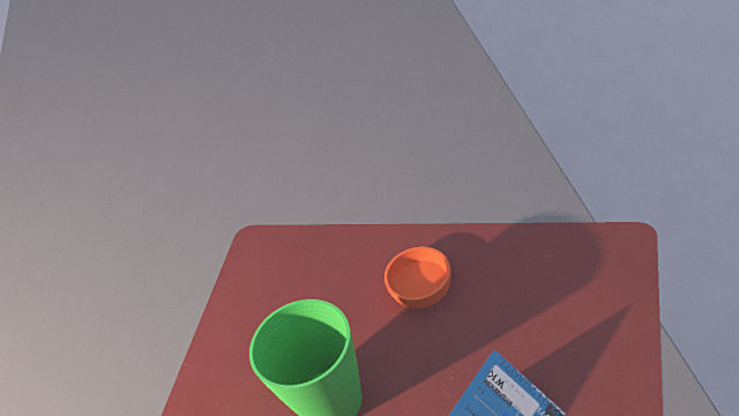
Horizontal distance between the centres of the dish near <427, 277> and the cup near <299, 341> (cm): 12.7 centimetres
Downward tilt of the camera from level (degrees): 44°
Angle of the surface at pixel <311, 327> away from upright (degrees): 8°
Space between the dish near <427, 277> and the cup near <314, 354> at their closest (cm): 7.0 centimetres
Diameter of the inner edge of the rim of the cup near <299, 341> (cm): 7.0 centimetres
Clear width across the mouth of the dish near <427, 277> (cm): 5.2 centimetres
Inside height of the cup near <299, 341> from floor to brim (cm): 7.5 centimetres
